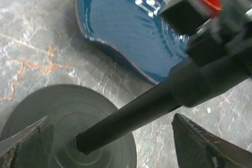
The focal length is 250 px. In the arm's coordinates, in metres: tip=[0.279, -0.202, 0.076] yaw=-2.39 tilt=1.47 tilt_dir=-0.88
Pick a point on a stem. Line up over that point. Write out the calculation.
Stem: pixel (159, 103)
Spot straight below the gripper: (114, 121)
Error right in the picture ≈ 0.006 m
Error up in the picture ≈ -0.002 m
Picture right, in the arm's axes = (cos(yaw), sin(yaw)) = (cos(-2.39), sin(-2.39)) = (-0.731, -0.683)
Picture up, in the arm's axes = (-sin(yaw), cos(yaw)) = (0.683, -0.731)
Move = error right × picture right + error up × picture up = 0.006 × (-0.731, -0.683) + (-0.002) × (0.683, -0.731) = (-0.006, -0.003) m
Target = tip + move = (0.279, -0.202) + (-0.006, -0.003) = (0.273, -0.205) m
Distance to move = √((-0.006)² + (-0.003)²) = 0.007 m
Already lined up (within 0.02 m)? 0.007 < 0.02, so yes
